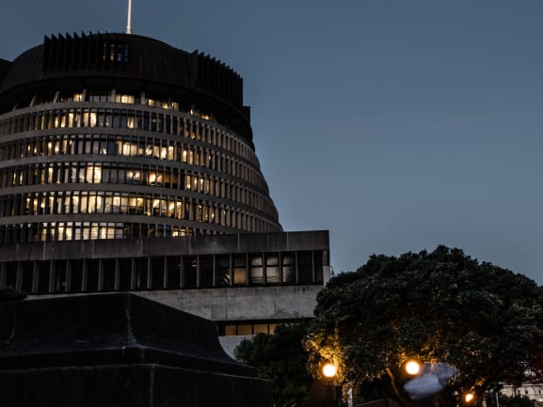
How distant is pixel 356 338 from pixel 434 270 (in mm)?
4994

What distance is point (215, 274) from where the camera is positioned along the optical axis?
55.3m

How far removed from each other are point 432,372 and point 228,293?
3062 centimetres

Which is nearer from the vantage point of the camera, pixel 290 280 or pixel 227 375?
pixel 227 375

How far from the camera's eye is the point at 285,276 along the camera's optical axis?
55.6 meters

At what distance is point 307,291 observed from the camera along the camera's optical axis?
54.8 meters

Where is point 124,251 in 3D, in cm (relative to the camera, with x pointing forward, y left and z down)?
(5660, 1378, 457)

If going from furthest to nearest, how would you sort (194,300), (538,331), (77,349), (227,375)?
(194,300)
(538,331)
(227,375)
(77,349)

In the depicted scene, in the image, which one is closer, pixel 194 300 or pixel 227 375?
pixel 227 375

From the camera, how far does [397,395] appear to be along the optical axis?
3029 cm

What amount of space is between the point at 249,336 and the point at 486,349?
29890 millimetres

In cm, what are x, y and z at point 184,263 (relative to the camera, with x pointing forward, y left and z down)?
(5548, 798, 561)

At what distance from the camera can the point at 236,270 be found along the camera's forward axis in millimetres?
55321

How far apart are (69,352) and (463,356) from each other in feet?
81.1

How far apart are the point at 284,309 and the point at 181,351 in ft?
164

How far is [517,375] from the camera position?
29133 mm

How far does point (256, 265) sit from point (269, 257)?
1.47 meters

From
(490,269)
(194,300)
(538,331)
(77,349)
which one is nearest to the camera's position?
(77,349)

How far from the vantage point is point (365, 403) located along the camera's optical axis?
200 feet

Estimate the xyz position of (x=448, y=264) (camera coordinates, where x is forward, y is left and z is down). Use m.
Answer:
(29.43, -8.70, 3.04)

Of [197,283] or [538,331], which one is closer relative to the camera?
[538,331]

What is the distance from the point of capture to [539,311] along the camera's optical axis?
28316 mm

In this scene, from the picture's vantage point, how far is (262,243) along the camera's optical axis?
55.7 meters
